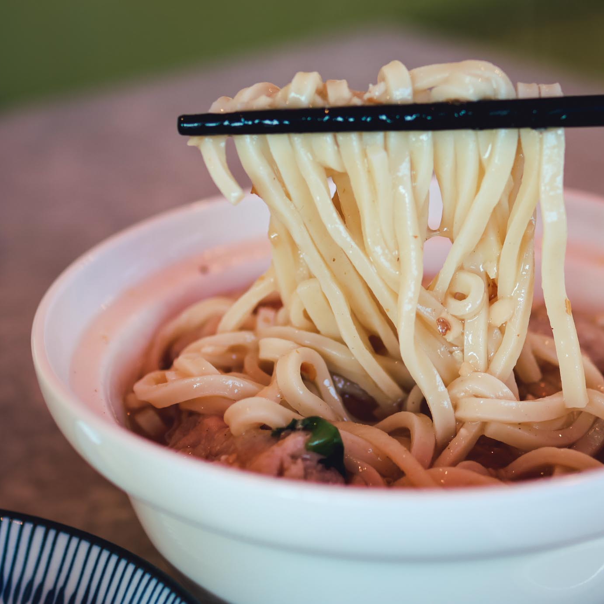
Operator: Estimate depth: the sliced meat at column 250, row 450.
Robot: roughly 11.5 inches
